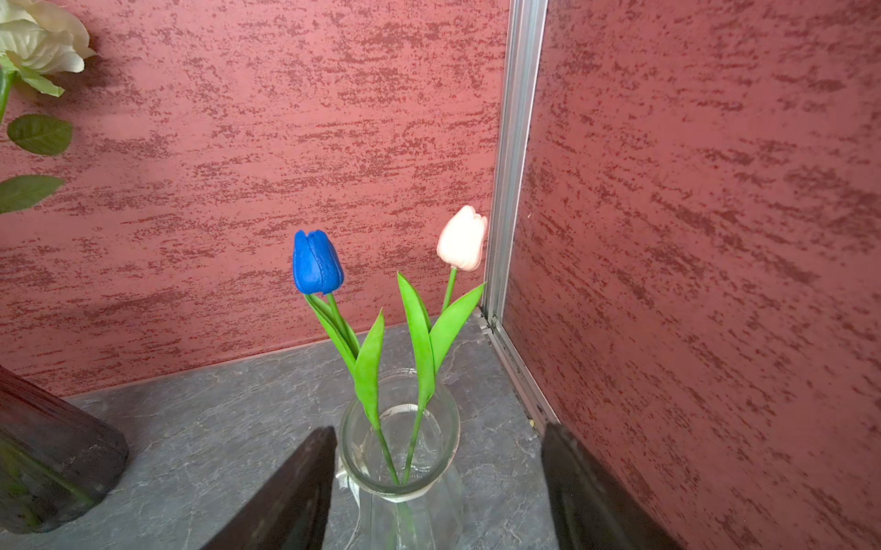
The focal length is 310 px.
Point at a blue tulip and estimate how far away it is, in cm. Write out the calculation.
Location: (316, 262)
Endpoints: (292, 262), (339, 262)
Size in pixels = 339 − 292 = 47 px
Real size ≈ 3.1 cm
Depth = focal length × real size ÷ size in pixels = 310 × 3.1 ÷ 47 = 20.4 cm
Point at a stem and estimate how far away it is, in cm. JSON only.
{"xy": [417, 422], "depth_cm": 25.8}
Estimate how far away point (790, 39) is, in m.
0.175
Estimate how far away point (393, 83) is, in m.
0.385
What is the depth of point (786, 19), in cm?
17.5
